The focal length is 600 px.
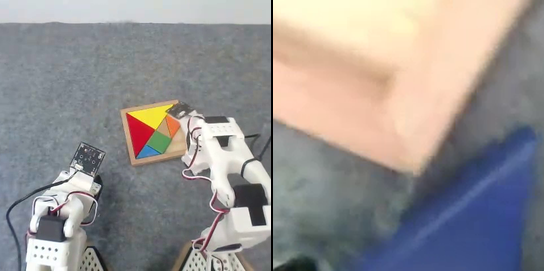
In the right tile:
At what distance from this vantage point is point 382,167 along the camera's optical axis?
105 mm

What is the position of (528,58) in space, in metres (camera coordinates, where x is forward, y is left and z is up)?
(0.098, -0.019, 0.012)

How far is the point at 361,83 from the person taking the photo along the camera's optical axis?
91 mm

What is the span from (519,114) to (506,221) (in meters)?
0.019

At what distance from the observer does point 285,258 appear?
113 mm

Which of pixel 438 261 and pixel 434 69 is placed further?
pixel 438 261

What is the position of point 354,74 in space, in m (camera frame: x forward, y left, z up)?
(0.092, 0.008, 0.009)

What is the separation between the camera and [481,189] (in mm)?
103

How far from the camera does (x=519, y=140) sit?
10.1 centimetres

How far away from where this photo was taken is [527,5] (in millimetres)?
94

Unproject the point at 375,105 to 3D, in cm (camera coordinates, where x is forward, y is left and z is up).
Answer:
(9.0, 0.5, 0.5)

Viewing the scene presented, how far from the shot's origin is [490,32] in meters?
0.085

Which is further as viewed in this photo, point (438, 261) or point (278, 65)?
point (438, 261)

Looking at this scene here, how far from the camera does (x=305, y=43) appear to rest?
0.092 m

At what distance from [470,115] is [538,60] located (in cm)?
1.4

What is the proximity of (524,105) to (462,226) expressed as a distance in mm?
23

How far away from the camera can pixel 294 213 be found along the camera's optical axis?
109mm
